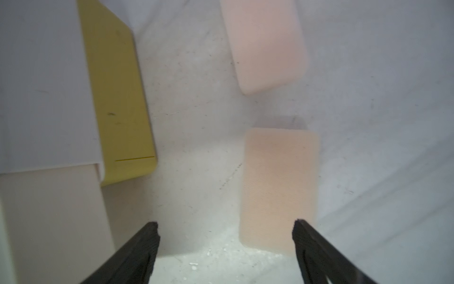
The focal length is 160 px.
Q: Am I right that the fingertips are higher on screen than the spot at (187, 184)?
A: No.
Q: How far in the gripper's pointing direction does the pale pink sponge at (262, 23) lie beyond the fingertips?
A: 5.4 inches.
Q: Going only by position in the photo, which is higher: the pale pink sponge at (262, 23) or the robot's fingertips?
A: The pale pink sponge at (262, 23).
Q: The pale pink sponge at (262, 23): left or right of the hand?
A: Right.
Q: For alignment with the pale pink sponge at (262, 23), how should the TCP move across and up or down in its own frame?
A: Right by 1.5 inches, then up by 4.5 inches.
